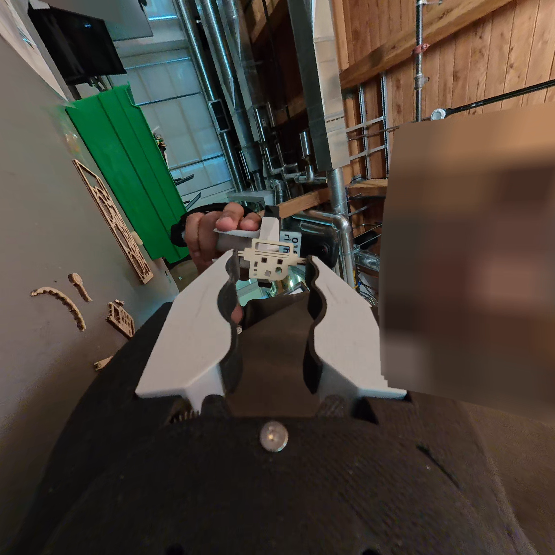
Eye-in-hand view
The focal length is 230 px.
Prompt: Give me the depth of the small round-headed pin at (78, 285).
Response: 15.7 centimetres.

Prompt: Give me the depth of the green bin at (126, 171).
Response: 40.4 centimetres.

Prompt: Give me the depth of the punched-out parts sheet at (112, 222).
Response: 30.6 centimetres.

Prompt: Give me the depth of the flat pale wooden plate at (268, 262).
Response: 14.0 centimetres.

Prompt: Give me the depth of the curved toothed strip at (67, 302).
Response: 13.7 centimetres.

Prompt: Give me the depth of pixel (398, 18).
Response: 225.8 centimetres.

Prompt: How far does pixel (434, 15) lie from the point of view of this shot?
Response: 171.8 centimetres.

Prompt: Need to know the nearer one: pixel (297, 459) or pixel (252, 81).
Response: Pixel (297, 459).

